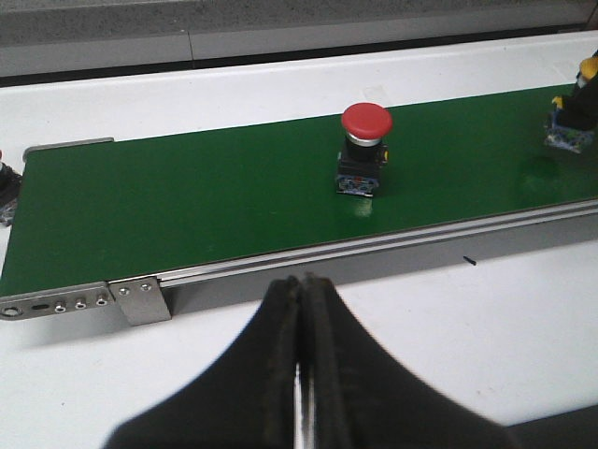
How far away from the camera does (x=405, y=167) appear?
41.1 centimetres

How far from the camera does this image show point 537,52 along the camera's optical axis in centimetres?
65.5

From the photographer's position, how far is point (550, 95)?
0.480 metres

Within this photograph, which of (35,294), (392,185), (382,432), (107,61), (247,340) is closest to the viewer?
(382,432)

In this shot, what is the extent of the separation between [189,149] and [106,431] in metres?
0.235

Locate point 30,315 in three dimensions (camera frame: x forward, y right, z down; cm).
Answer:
(33.5, -19.5, 8.1)

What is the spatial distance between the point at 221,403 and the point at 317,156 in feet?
1.189

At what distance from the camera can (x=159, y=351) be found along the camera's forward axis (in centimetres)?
37.2

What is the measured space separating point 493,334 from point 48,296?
0.349 metres

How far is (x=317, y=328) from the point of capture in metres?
0.091

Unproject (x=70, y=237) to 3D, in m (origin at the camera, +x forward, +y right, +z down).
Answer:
(0.356, -0.177, 0.026)

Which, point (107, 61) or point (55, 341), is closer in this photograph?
point (55, 341)

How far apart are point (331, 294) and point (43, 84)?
1.967 feet

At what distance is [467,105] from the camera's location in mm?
469

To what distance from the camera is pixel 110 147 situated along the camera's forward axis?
1.375 ft

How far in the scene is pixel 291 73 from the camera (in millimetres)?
612

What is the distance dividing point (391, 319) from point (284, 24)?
1.280 ft

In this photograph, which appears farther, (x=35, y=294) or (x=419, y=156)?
(x=419, y=156)

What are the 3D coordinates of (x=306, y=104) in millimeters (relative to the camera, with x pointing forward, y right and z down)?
(574, 8, -124)

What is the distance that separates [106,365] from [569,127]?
1.391ft

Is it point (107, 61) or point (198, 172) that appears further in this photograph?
point (107, 61)

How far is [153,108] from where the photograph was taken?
1.830ft

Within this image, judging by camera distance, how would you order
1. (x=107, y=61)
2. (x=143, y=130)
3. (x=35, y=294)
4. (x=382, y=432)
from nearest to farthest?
1. (x=382, y=432)
2. (x=35, y=294)
3. (x=143, y=130)
4. (x=107, y=61)
